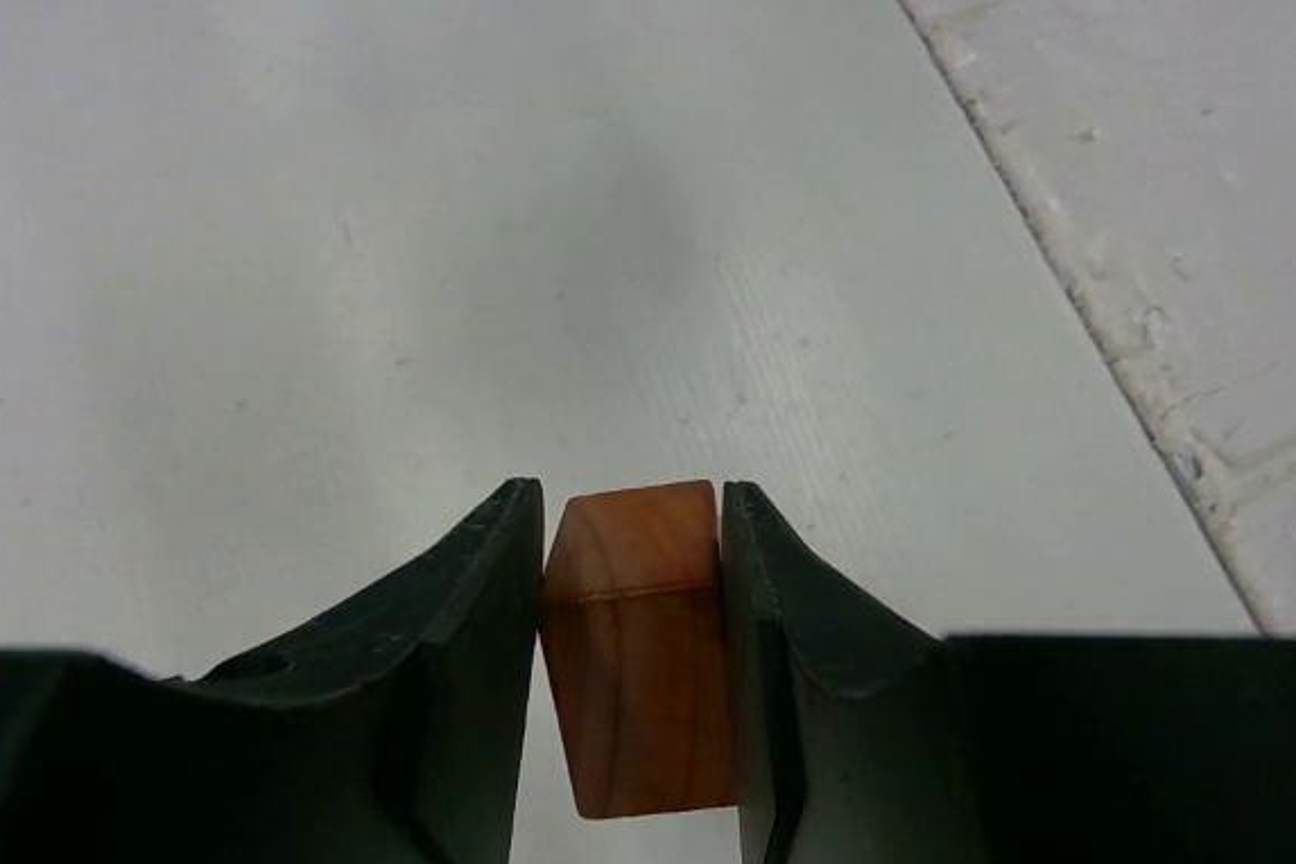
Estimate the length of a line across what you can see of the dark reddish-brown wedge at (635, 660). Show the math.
Physical span ~ 5.6 cm
Endpoints: (622, 491), (648, 815)
Span in pixels = sqrt((648 - 622)**2 + (815 - 491)**2) = 325 px
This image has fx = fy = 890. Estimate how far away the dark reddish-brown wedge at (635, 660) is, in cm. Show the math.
Depth = focal length * physical span / span in pixels = 890 * 5.6 / 325 = 15.3 cm
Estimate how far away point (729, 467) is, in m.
0.349
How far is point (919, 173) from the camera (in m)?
0.394
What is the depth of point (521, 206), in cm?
37.9
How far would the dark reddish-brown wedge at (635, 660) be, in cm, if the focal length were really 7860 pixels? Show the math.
Depth = focal length * physical span / span in pixels = 7860 * 5.6 / 325 = 135.4 cm
